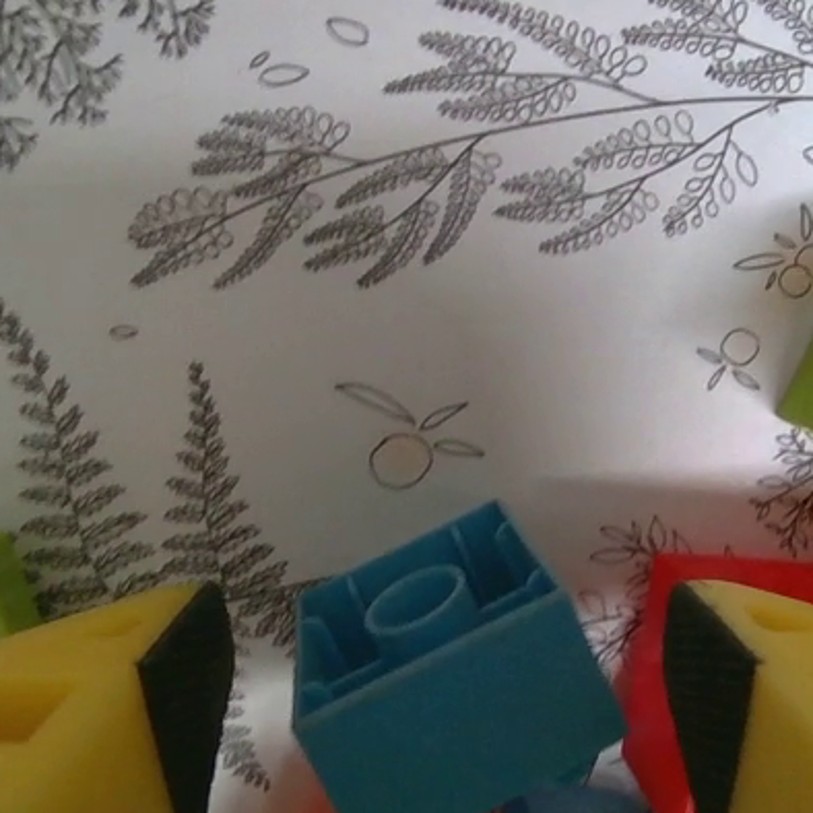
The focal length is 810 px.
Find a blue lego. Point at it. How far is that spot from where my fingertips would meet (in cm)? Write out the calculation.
Where the fingertips would meet: at (447, 619), depth ≈ 9.4 cm
Blue lego: at (454, 694), depth ≈ 8.1 cm
Ahead = object depth - fingertip depth = 8.1 - 9.4 = -1.3 cm
Right of the fingertips ≈ 0.1 cm
Down from the fingertips ≈ 0.3 cm
Total distance = √(ahead² + right² + down²) = √((-1.3)² + 0.1² + 0.3²) = 1.3 cm
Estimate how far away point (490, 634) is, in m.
0.081
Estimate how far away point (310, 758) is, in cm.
8.0
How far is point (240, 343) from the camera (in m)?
0.107
